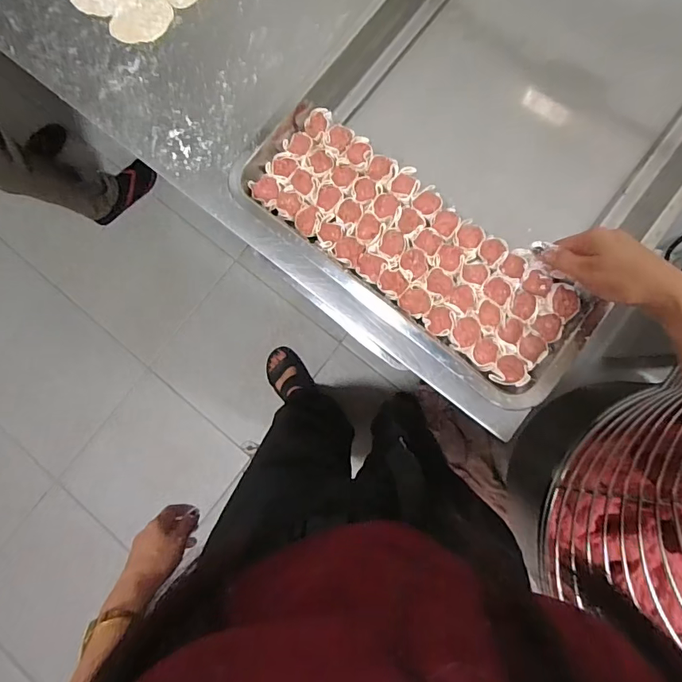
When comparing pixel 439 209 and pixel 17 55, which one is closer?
pixel 439 209

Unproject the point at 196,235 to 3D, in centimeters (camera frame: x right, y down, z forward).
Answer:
(-42.0, -32.9, 134.7)

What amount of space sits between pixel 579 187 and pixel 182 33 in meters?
0.51

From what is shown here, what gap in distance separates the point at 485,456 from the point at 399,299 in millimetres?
847

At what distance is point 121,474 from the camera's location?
1430 mm

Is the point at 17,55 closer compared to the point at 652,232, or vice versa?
the point at 652,232

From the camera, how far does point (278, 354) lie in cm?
127.8

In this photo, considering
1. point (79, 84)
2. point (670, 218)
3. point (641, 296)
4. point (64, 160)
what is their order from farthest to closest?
point (64, 160), point (79, 84), point (670, 218), point (641, 296)

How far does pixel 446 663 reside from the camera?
0.18 metres

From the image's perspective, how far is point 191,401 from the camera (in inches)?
54.63

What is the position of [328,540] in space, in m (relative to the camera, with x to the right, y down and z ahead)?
(-0.006, 0.128, 0.329)

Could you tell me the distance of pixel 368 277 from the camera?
0.47 metres

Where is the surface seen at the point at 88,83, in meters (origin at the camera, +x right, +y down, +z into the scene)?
(-0.308, -0.322, 0.544)

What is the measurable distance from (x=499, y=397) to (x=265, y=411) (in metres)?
0.97

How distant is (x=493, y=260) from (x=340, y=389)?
90.9 centimetres

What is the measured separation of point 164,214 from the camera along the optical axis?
53.75 inches

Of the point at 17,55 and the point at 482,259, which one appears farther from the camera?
the point at 17,55

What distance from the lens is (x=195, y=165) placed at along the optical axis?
0.53m

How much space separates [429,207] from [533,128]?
19.2cm

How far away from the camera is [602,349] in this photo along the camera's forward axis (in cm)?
92.9

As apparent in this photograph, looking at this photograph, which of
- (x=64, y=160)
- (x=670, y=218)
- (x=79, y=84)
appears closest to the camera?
(x=670, y=218)

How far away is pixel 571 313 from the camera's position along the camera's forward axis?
0.43 meters

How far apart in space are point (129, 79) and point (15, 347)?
54.11 inches
